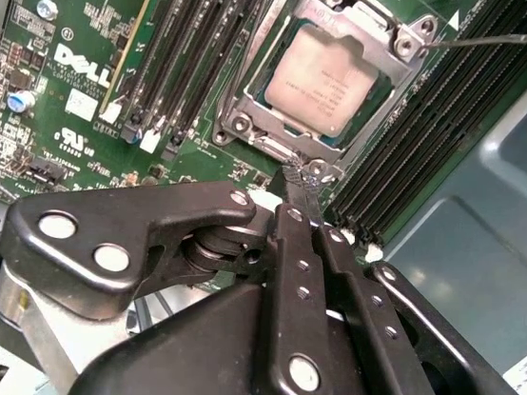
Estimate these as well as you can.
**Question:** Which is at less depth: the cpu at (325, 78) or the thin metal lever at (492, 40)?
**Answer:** thin metal lever

